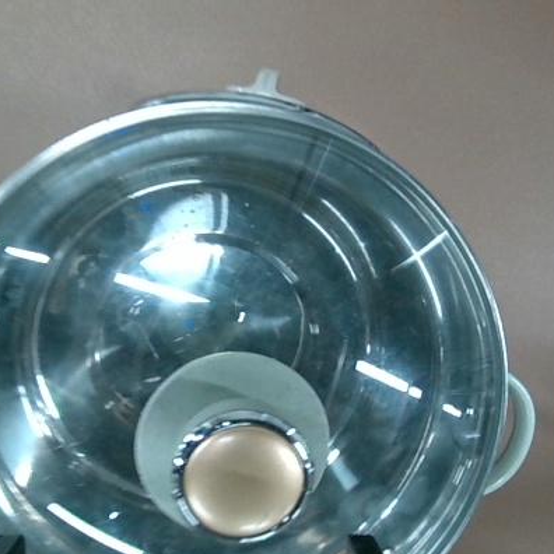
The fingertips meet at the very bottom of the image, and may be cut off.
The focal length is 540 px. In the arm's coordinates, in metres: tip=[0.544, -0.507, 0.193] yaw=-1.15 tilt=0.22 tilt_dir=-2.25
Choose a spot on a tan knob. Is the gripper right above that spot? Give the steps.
Tan knob: pixel (242, 476)
Going straight down, the gripper lands at: (186, 532)
Offset right in the picture ≈ 0.018 m
Offset up in the picture ≈ 0.020 m
Picture right, in the arm's axes = (cos(yaw), sin(yaw)) = (cos(-1.15), sin(-1.15)) = (0.408, -0.913)
Picture up, in the arm's axes = (-sin(yaw), cos(yaw)) = (0.913, 0.408)
Move = offset right × picture right + offset up × picture up = 0.018 × (0.408, -0.913) + 0.020 × (0.913, 0.408) = (0.026, -0.008) m
New position = tip + move = (0.544, -0.507) + (0.026, -0.008) = (0.570, -0.515) m
Distance to move = √(0.026² + (-0.008)²) = 0.027 m
Lined up (within 0.02 m)? 0.027 ≥ 0.02, so no
